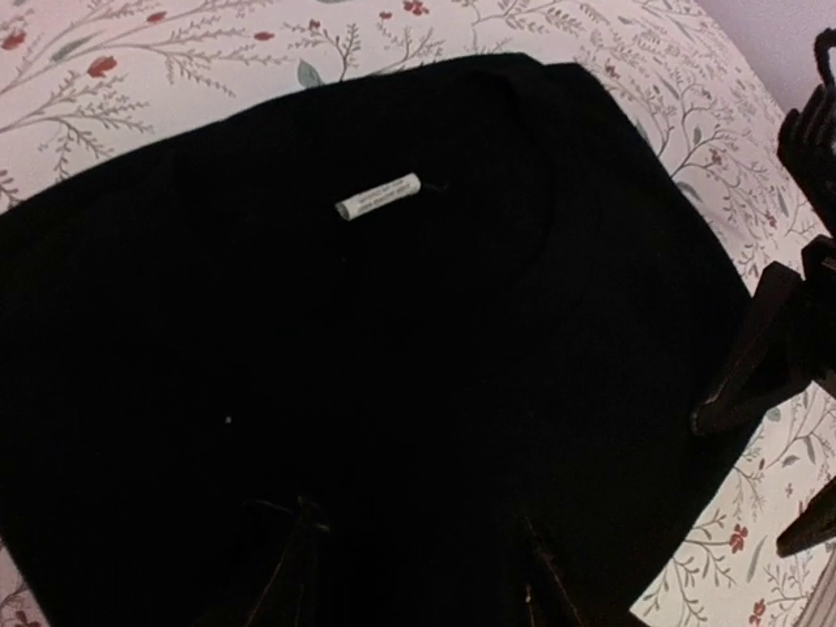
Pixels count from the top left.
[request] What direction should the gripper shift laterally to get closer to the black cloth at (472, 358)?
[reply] Right.
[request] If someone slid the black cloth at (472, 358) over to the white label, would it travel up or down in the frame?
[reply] Up.
